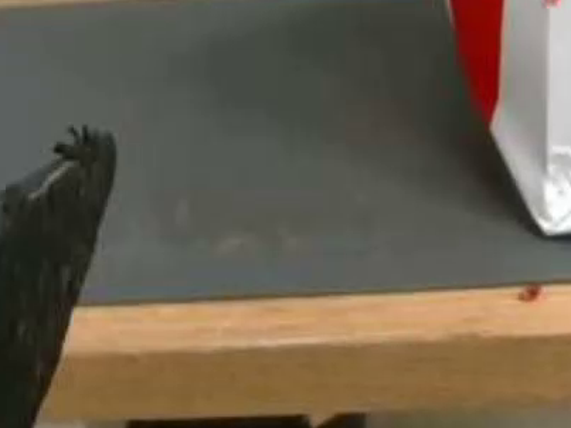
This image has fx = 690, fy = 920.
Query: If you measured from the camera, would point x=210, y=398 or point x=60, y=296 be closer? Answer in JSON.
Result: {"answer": "point x=60, y=296"}
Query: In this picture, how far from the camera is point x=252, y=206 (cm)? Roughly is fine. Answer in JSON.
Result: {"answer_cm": 32}
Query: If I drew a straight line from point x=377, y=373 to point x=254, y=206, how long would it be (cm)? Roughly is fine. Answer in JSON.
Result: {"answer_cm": 10}
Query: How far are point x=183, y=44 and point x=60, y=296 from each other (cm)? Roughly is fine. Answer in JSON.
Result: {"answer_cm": 42}
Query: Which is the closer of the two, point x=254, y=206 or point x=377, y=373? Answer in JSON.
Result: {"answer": "point x=377, y=373"}
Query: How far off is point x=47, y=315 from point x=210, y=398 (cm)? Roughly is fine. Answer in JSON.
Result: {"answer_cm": 17}
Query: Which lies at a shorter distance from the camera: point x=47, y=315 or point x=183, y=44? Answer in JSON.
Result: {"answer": "point x=47, y=315"}
